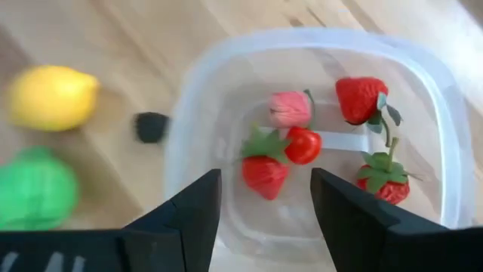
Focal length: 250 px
the green fruit located at (x=38, y=178) horizontal offset from tool tip = left 13.5 cm
distance from fingertips to the tupperware located at (x=266, y=63) = 11.1 cm
fingers to the green fruit located at (x=38, y=178) forward along the gripper's axis = 3.1 cm
